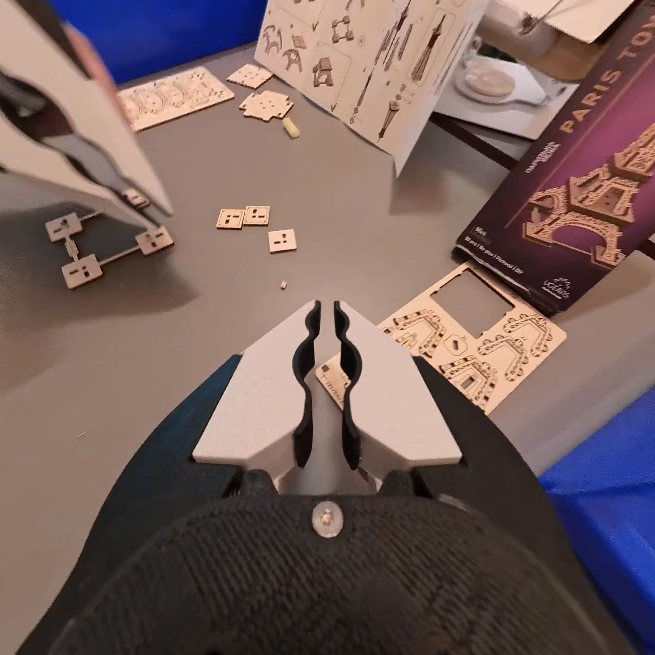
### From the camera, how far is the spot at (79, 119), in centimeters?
13.7

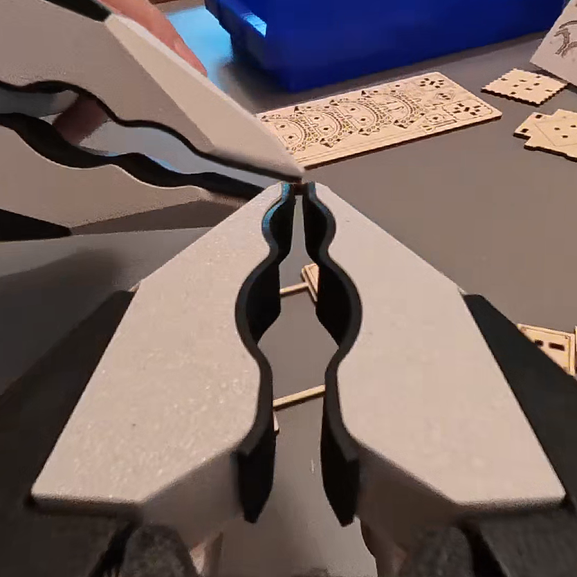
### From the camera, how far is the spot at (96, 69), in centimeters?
14.2

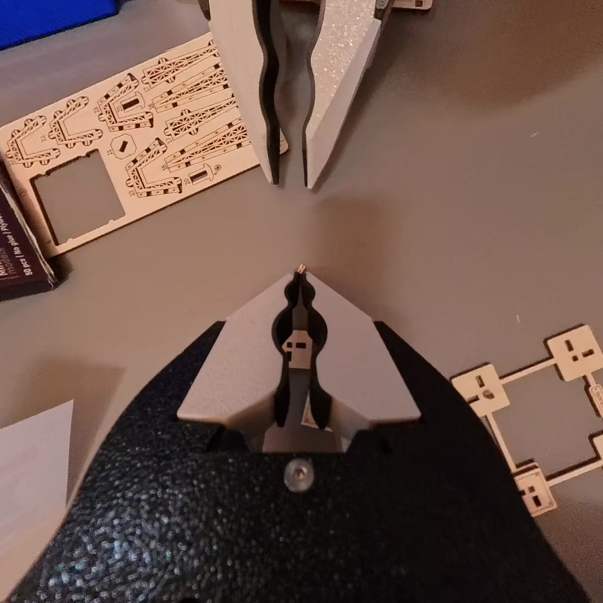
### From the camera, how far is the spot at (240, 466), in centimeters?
5.1

